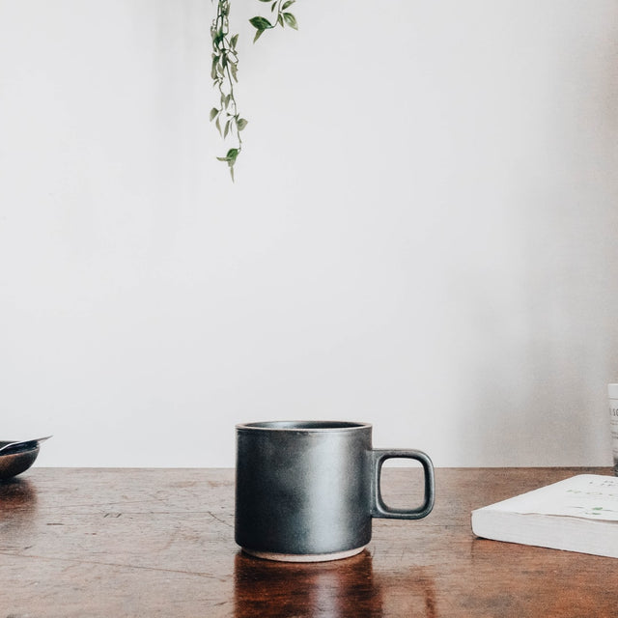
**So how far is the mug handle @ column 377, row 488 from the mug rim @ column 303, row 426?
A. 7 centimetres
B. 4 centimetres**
A. 7 centimetres

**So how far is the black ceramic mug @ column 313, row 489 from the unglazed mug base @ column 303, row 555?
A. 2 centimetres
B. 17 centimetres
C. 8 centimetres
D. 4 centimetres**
D. 4 centimetres

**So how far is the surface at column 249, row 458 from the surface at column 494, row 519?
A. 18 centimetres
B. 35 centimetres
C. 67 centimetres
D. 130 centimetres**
A. 18 centimetres

